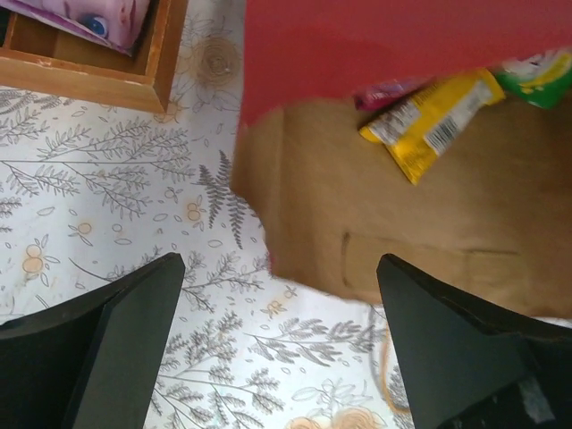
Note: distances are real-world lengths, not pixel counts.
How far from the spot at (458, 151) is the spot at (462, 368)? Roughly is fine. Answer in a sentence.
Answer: Between the spot at (462, 368) and the spot at (458, 151), the distance is 10 inches.
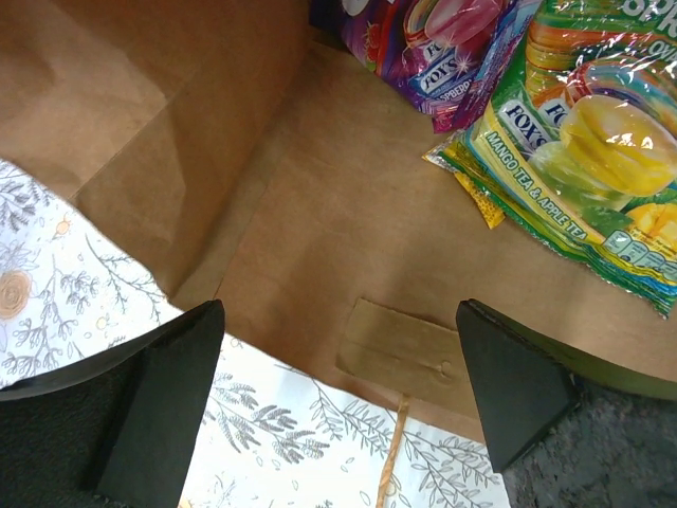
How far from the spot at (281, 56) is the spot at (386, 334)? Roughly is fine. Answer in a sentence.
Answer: Between the spot at (386, 334) and the spot at (281, 56), the distance is 7 inches.
